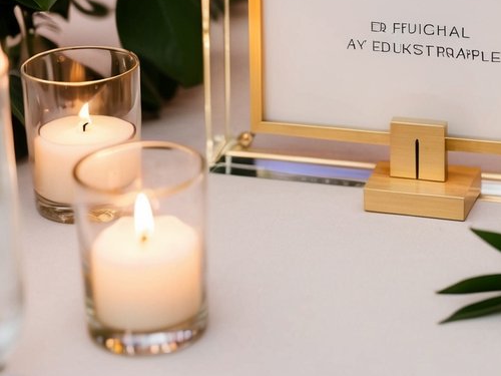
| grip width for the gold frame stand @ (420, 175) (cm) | 5 |
